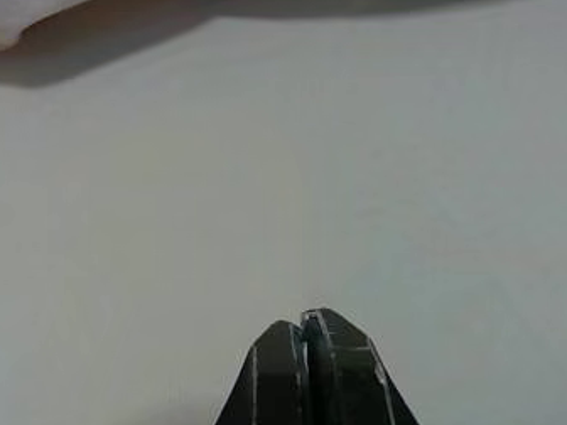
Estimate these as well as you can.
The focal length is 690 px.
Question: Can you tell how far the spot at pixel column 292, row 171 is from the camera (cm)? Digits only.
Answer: 16.3

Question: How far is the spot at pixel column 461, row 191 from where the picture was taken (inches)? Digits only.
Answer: 6.1

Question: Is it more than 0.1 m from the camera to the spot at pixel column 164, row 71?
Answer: Yes

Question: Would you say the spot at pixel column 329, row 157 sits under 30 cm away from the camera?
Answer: Yes

